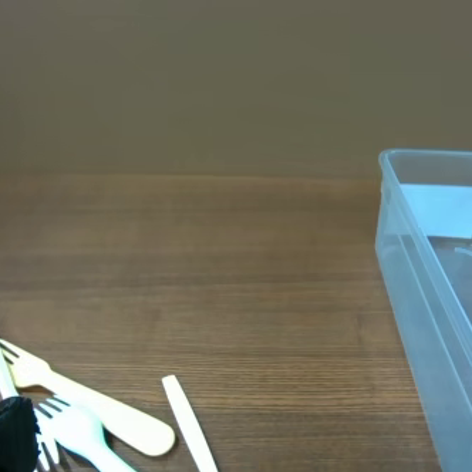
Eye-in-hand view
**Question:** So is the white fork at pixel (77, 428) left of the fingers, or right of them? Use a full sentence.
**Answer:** Horizontally, the white fork at pixel (77, 428) is offset from the gripper to the left.

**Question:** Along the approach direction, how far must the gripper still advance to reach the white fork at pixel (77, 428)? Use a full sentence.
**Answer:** For the fingertips to be even with the white fork at pixel (77, 428), the arm must advance 0.125 meters.

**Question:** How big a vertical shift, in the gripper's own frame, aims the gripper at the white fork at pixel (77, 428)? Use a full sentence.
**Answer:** The vertical component of the white fork at pixel (77, 428)'s offset from the gripper axis, in the wrist image, is 0.135 meters down.

